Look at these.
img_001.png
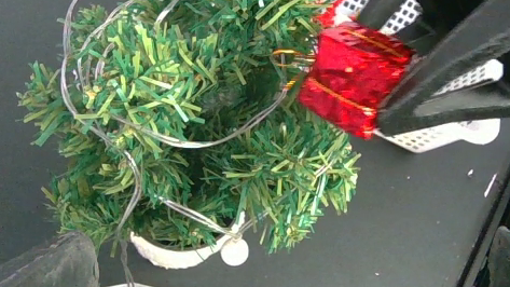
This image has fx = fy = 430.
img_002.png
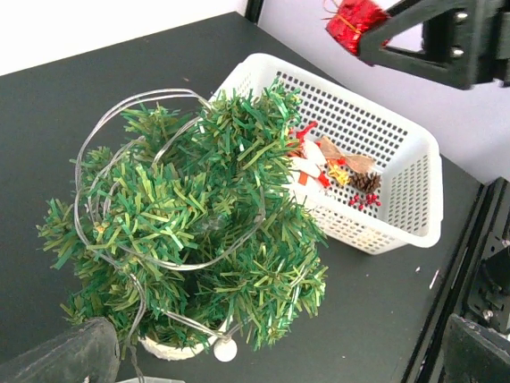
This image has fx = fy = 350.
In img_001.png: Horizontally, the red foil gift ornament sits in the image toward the right.
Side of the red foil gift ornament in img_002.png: right.
